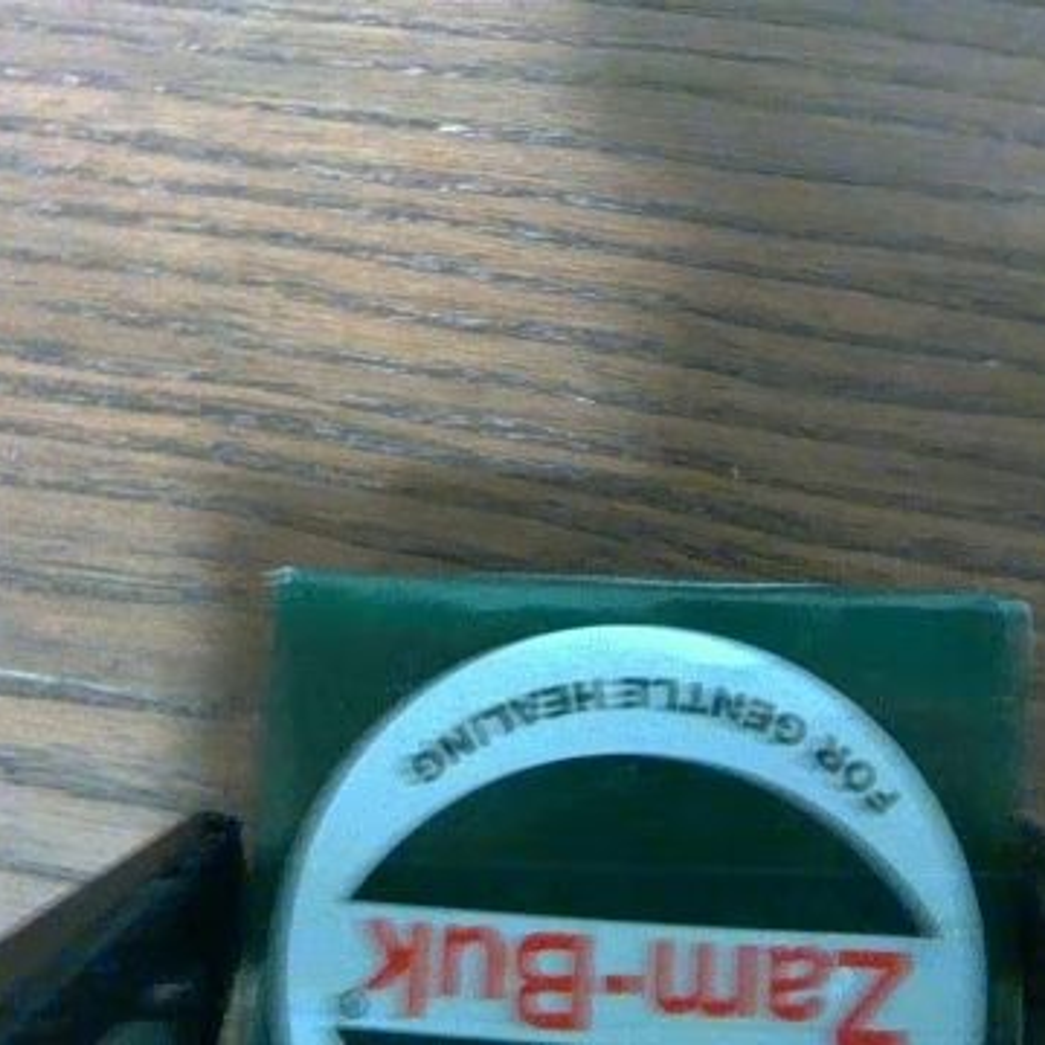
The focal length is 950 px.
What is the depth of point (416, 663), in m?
0.079
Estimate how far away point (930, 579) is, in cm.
10.4
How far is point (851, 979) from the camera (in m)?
0.073
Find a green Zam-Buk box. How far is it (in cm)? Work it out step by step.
Pixel: (634, 825)
Opposite edges: (260, 807), (1015, 824)
Size in the image = sqrt((1015 - 260)^2 + (824 - 807)^2) = 755 px
Actual size ≈ 6.2 cm
Depth = focal length * actual size / size in the image = 950 * 6.2 / 755 = 7.8 cm
